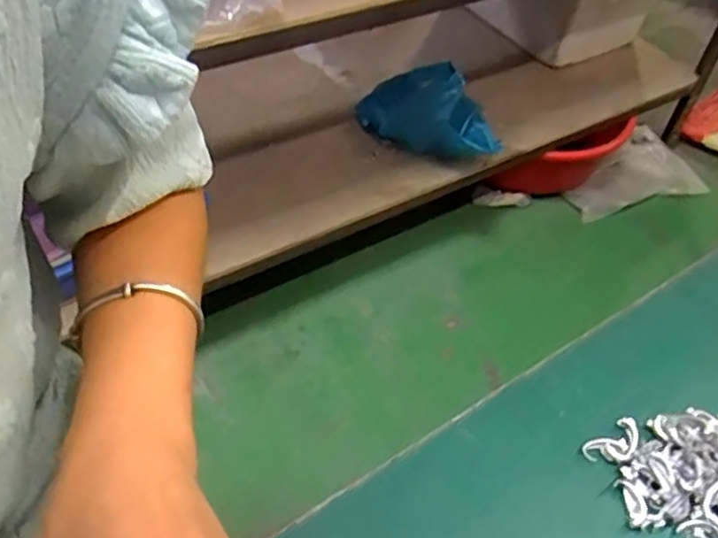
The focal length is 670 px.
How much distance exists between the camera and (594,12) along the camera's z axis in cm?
139.4

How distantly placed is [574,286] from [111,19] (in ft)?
3.862

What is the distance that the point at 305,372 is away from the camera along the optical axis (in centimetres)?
116.6

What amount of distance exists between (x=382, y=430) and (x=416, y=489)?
0.839 meters

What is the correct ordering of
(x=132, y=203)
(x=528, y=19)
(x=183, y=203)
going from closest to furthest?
1. (x=132, y=203)
2. (x=183, y=203)
3. (x=528, y=19)

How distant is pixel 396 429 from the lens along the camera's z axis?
1.116 metres

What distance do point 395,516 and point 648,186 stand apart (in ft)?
4.361

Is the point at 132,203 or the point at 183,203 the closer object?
the point at 132,203

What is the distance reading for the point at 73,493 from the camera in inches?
9.11

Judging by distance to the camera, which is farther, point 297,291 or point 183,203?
point 297,291

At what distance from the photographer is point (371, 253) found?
128.9cm

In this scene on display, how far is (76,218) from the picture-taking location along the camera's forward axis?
32.6 centimetres

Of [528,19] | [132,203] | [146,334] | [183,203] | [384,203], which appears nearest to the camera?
[146,334]

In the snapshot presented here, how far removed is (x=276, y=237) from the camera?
1180mm

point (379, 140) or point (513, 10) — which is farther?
point (513, 10)

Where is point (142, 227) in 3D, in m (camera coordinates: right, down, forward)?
(-0.112, -0.021, 0.344)

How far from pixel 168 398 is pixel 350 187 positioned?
0.960 m

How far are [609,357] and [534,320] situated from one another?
93.5 centimetres

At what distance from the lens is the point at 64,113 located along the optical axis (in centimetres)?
25.9

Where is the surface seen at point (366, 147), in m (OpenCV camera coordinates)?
(0.015, -0.229, 1.257)

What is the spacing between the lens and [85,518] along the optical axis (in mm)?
221

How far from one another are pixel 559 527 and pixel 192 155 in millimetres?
262

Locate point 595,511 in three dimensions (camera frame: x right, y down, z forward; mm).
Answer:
(104, 107, 296)
